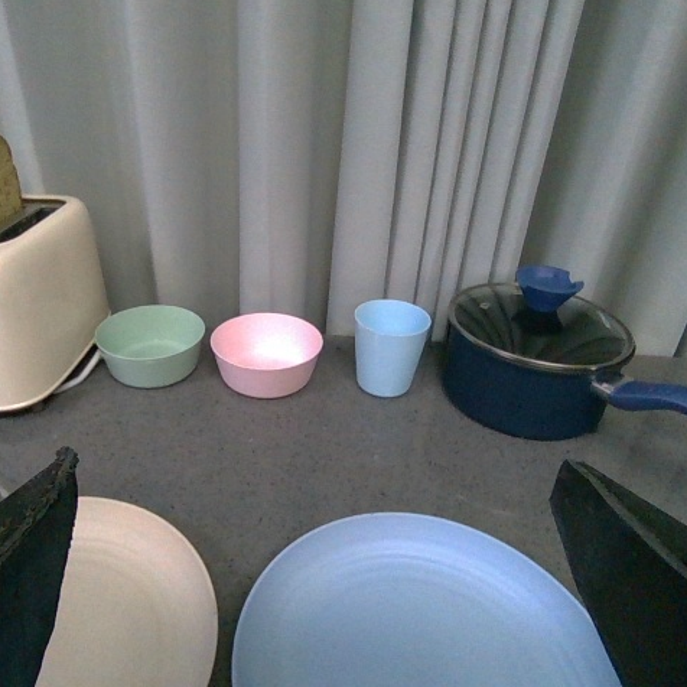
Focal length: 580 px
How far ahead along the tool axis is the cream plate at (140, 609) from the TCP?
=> 15.9 centimetres
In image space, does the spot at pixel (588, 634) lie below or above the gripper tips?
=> below
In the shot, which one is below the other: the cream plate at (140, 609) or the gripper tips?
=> the cream plate at (140, 609)
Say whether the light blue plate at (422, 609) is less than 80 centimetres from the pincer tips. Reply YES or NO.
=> YES
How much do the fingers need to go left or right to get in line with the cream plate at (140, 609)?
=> 8.8 centimetres left
